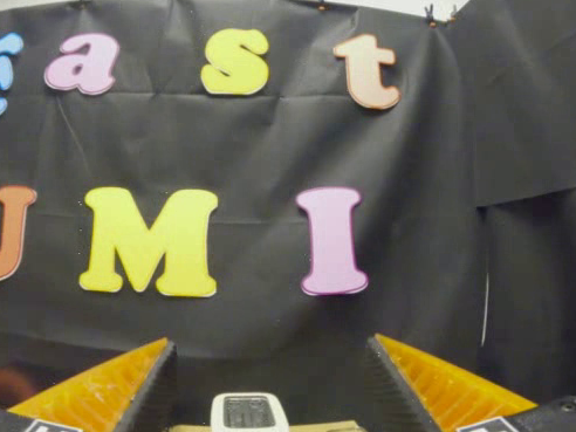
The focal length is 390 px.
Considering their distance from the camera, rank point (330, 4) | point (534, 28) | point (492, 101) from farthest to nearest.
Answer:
point (330, 4) > point (492, 101) > point (534, 28)

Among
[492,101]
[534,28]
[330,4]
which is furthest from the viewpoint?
[330,4]

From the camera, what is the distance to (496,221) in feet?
2.979

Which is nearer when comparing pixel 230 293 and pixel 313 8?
pixel 230 293

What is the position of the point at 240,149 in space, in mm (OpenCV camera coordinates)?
(-122, -196, 955)

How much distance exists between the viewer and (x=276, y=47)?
1.025 m

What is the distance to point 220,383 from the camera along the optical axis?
836 mm

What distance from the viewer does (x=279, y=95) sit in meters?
0.996

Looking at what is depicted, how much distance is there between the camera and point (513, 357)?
0.776 metres

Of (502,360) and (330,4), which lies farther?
(330,4)

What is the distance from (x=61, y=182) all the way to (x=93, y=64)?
404mm

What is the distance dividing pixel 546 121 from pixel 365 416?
3.139 ft

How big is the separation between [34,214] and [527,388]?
1.361 meters

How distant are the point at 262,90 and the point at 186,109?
0.219 m

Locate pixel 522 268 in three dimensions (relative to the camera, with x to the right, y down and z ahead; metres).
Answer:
(0.586, 0.155, 0.796)

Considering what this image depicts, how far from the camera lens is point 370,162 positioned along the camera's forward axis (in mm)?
975

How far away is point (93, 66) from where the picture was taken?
2.965 feet

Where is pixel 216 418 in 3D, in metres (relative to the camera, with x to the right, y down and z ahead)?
(-0.115, 0.399, 0.554)

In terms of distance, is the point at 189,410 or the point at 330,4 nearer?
the point at 189,410

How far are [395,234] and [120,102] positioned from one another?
0.853 metres

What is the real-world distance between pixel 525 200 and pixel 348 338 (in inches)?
23.25

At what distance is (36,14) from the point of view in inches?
35.01

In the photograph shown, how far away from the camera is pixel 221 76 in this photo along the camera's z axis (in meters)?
0.972
